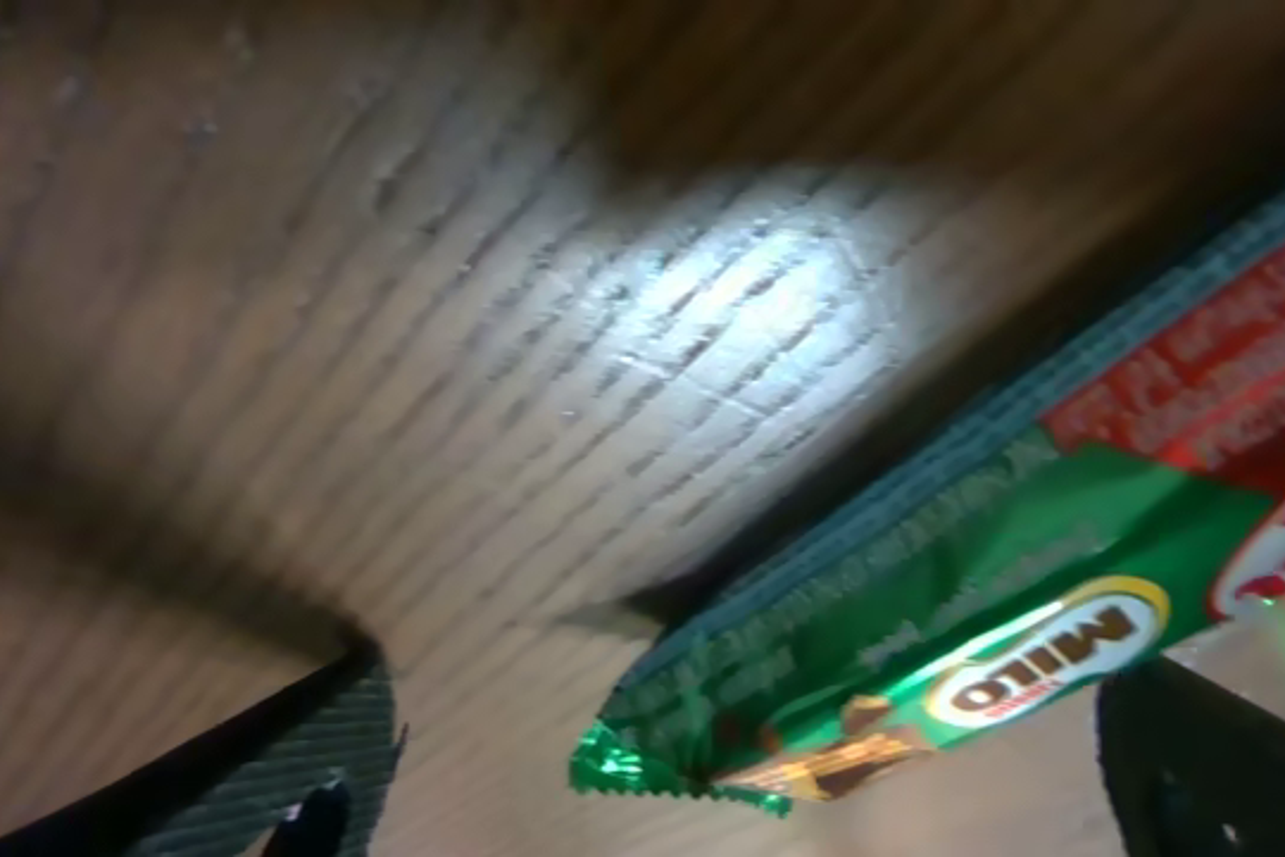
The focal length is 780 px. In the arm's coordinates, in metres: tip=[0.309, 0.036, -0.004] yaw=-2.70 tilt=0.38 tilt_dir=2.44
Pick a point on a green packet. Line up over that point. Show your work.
Green packet: at (1250, 436)
Going straight down, the gripper lands at: (731, 708)
Gap right in the picture: about 0.038 m
Gap up in the picture: about 0.050 m
Picture right, in the arm's axes = (cos(yaw), sin(yaw)) = (cos(-2.70), sin(-2.70)) = (-0.904, -0.427)
Picture up, in the arm's axes = (-sin(yaw), cos(yaw)) = (0.427, -0.904)
Move = gap right * picture right + gap up * picture up = 0.038 * (-0.904, -0.427) + 0.050 * (0.427, -0.904) = (-0.013, -0.061) m
New position = tip + move = (0.309, 0.036) + (-0.013, -0.061) = (0.296, -0.025) m
Length of the move = sqrt((-0.013)^2 + (-0.061)^2) = 0.062 m
Lined up before moving (within 0.02 m)? 0.062 >= 0.02, so no
